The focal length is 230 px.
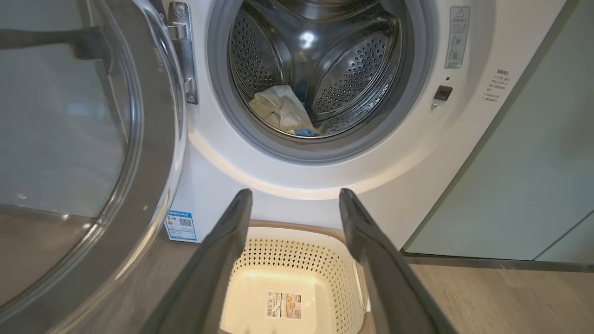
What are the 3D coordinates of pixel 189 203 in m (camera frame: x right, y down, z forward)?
(-0.235, 0.092, 0.500)

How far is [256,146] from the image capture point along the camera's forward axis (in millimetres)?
422

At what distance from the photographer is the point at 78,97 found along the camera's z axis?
20.7 centimetres

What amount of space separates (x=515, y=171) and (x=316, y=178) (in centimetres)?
38.4

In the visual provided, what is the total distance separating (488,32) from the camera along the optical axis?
28.4 centimetres

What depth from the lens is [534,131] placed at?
1.206 feet

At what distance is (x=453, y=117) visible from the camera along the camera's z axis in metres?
0.362

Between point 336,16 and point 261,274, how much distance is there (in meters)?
0.690

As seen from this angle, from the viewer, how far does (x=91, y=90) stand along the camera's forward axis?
0.214 meters

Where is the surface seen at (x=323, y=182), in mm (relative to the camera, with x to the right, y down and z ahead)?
(56, 43, 467)

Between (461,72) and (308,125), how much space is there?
1.088 ft

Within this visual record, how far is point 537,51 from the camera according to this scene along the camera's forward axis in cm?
29.3

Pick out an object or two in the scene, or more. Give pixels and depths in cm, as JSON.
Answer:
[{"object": "basket", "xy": [297, 253], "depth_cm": 55.8}, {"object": "drum", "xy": [357, 69], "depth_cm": 69.2}]

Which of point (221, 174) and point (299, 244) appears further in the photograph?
point (299, 244)

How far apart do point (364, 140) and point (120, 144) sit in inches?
14.15

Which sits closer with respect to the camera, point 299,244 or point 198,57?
point 198,57

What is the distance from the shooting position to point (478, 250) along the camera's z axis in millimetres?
584

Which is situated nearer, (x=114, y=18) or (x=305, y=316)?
(x=114, y=18)
